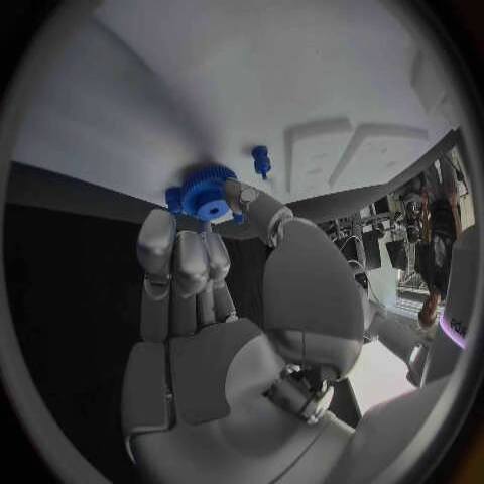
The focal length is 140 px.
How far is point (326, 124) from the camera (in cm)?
7.5
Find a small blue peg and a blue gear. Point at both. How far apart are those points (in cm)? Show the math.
Small blue peg: at (261, 156), depth ≈ 10.1 cm
Blue gear: at (207, 196), depth ≈ 12.4 cm
Offset in the image plane ≈ 5.2 cm
Depth offset = 12.4 - 10.1 = 2.3 cm
Distance = √(offset in the image plane² + depth offset²) = √(5.2² + 2.3²) = 5.7 cm
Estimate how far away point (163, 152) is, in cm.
8.6
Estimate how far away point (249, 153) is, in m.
0.109
